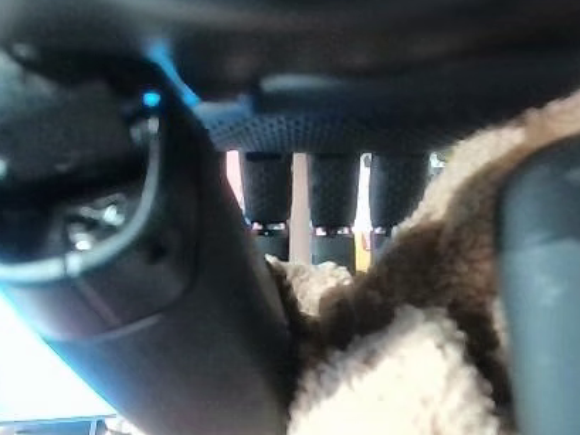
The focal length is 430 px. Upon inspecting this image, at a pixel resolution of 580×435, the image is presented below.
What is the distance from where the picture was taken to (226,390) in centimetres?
6.6

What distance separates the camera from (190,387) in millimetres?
63

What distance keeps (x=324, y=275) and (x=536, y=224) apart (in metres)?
0.040

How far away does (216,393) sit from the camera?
6.5 cm

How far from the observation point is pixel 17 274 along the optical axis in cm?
4.8

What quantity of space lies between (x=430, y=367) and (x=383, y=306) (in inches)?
0.52

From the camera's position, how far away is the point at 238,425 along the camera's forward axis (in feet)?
0.230

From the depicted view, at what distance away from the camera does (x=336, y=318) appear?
75 mm

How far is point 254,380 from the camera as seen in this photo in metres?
0.067

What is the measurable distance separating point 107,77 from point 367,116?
0.115 ft

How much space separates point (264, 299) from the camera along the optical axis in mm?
66

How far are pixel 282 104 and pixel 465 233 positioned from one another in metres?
0.035

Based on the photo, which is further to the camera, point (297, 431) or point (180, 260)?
point (297, 431)

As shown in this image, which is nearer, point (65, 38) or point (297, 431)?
point (65, 38)

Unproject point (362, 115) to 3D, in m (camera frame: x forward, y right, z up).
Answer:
(0.064, 0.011, 0.015)

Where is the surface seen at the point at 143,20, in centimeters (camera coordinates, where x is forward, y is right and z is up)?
(4.8, -1.5, 2.1)

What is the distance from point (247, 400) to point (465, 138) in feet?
0.182

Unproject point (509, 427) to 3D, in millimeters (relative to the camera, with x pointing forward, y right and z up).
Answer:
(59, 32, -30)

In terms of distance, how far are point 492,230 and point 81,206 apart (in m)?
0.055

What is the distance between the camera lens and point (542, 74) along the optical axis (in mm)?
54
